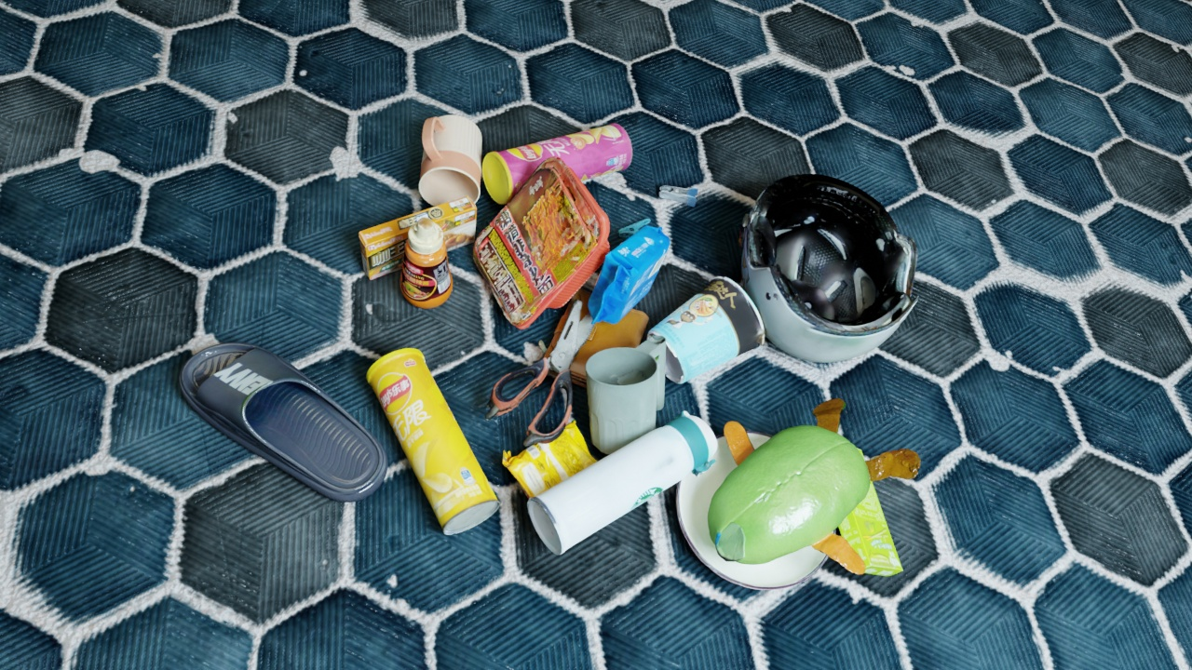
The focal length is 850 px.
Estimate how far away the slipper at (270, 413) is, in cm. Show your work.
Edges: (191, 357), (381, 484)
Actual span across the line of sight ~ 25.7 cm
Span in pixels = sqrt((381 - 191)**2 + (484 - 357)**2) = 229 px
Distance from the camera = focal length * actual span / span in pixels = 850 * 25.7 / 229 = 95.4 cm
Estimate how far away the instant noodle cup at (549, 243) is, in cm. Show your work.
Edges: (589, 192), (493, 297)
Actual span across the line of sight ~ 18.1 cm
Span in pixels = sqrt((589 - 493)**2 + (297 - 192)**2) = 142 px
Distance from the camera = focal length * actual span / span in pixels = 850 * 18.1 / 142 = 108.3 cm
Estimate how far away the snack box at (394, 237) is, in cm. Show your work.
Edges: (361, 257), (476, 218)
Actual span across the line of sight ~ 15.7 cm
Span in pixels = sqrt((476 - 361)**2 + (257 - 218)**2) = 121 px
Distance from the camera = focal length * actual span / span in pixels = 850 * 15.7 / 121 = 110.3 cm
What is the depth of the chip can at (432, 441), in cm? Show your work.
Edges: (387, 353), (473, 527)
Actual span across the line of sight ~ 22.2 cm
Span in pixels = sqrt((473 - 387)**2 + (527 - 353)**2) = 194 px
Distance from the camera = focal length * actual span / span in pixels = 850 * 22.2 / 194 = 97.3 cm
